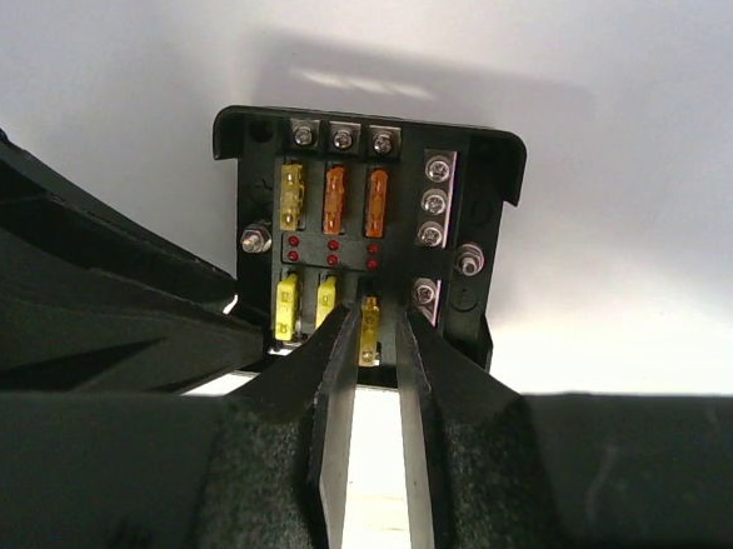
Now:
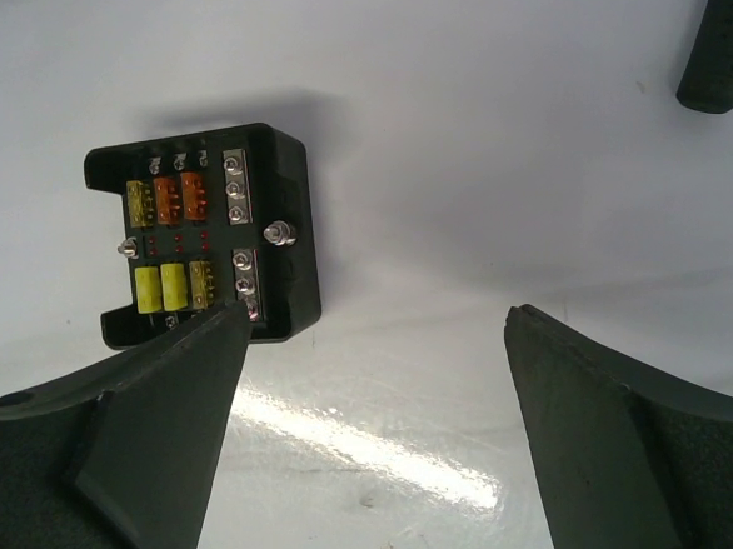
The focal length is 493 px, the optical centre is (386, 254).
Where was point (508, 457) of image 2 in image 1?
hidden
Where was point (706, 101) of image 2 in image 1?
out of view
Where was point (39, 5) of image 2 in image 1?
out of view
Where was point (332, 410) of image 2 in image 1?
hidden
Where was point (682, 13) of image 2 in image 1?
out of view
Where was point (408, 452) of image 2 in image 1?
hidden
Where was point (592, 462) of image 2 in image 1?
on the gripper
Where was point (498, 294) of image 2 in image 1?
hidden
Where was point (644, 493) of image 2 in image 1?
on the gripper
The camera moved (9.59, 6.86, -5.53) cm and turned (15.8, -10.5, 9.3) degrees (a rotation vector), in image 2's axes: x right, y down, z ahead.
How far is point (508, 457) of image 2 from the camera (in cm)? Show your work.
Same point in image 1: hidden, so can't triangulate
Depth by eye ≈ 20.7 cm
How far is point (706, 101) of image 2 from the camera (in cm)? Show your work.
Same point in image 1: out of view, so can't triangulate
Depth by eye ≈ 17.6 cm
